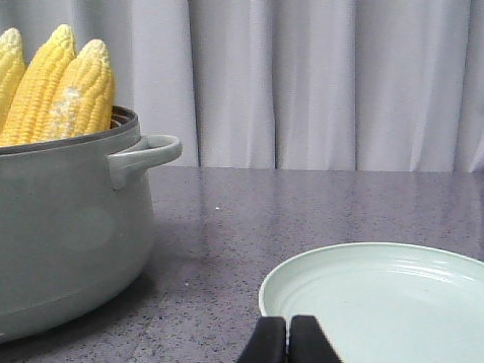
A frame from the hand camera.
Q1. Imagine someone sliding the pot @ (60, 215) over to the green plate @ (432, 327). Right or left, in the image?
A1. right

Q2. do the fingertips overshoot the green plate @ (432, 327) when the gripper goes 100 mm forward? Yes or no?
A2. no

Q3. Which direction on screen, down or up, brings the green plate @ (432, 327) to the pot @ (60, 215)?
A3. up

